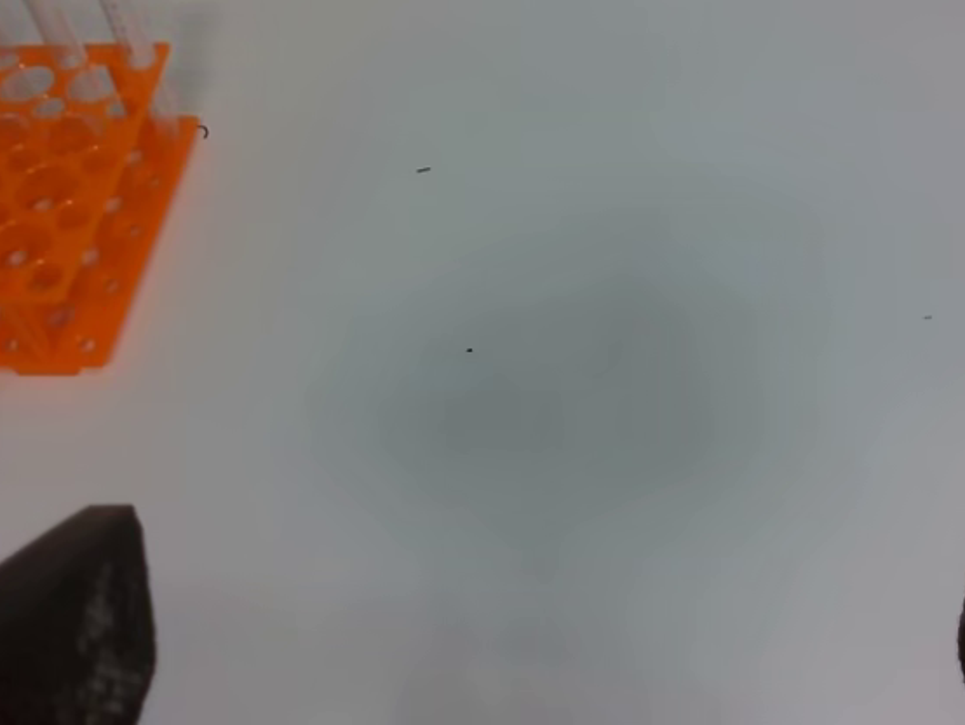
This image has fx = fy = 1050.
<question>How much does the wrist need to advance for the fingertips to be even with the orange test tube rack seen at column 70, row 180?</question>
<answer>Roughly 14.8 inches.</answer>
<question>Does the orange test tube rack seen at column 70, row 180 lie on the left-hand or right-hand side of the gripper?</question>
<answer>For the orange test tube rack seen at column 70, row 180, it's left.</answer>
